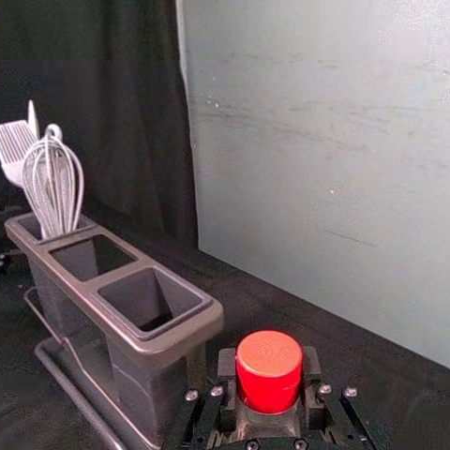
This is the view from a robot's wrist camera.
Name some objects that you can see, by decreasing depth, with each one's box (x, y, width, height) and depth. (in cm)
white whisk: [22, 125, 62, 114]; 30.0 cm
gray utensil holder: [6, 214, 217, 232]; 28.0 cm

